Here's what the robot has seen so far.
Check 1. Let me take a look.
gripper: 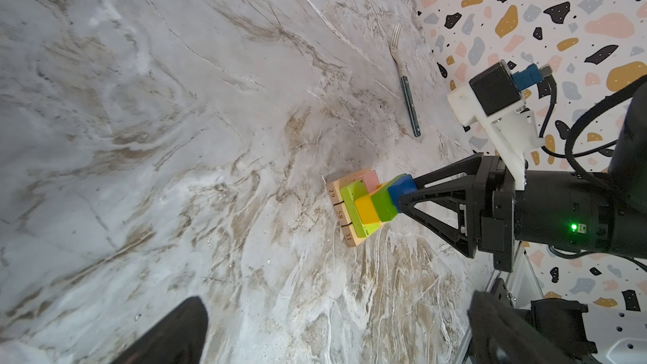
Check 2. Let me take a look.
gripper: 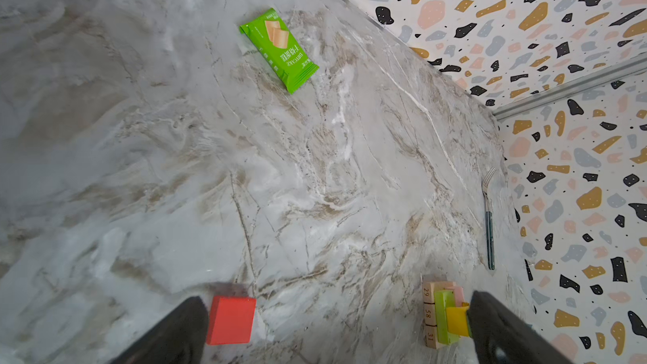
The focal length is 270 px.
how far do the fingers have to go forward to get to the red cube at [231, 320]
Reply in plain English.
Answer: Approx. 0.07 m.
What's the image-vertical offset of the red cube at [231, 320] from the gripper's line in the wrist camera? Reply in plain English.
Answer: Shift 0.11 m down to line up.
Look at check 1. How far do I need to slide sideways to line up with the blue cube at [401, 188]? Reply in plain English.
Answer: Roughly 0.07 m to the right.
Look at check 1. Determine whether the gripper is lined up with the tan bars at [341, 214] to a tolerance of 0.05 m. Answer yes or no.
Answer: no
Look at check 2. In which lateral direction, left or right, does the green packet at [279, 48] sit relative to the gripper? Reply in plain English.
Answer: I'm going with left.
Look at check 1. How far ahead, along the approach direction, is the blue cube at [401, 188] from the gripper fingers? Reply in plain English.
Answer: Close to 0.18 m.
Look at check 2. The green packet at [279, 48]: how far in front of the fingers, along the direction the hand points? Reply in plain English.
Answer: It's 0.26 m.
